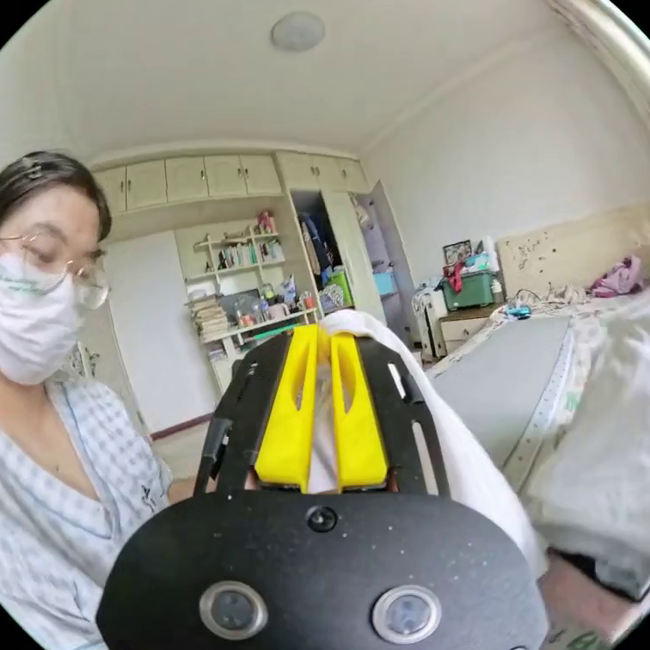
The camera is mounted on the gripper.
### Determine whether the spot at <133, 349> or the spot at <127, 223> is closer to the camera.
The spot at <127, 223>

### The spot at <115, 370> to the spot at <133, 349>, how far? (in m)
0.41 m

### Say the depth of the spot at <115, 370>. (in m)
2.55 m

